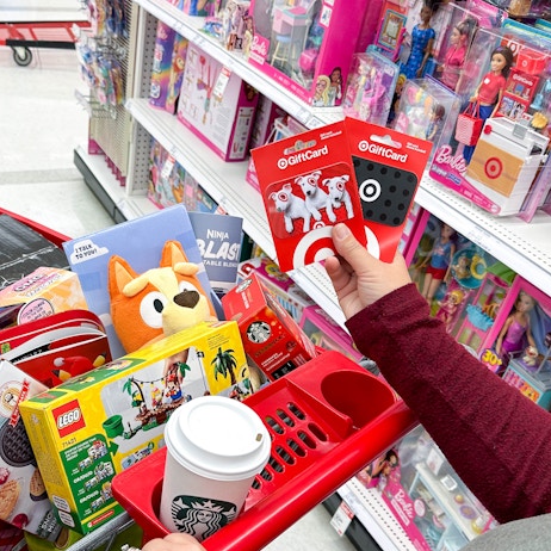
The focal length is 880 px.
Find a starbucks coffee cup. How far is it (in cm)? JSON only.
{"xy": [210, 464], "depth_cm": 71.0}
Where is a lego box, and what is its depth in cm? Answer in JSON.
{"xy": [125, 415], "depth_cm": 87.4}
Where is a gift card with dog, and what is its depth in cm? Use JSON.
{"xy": [308, 193], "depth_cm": 90.8}
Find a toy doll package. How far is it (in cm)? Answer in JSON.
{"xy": [514, 117], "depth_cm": 130.6}
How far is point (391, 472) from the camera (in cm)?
176.4
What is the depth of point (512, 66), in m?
1.303
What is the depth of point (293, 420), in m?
0.895
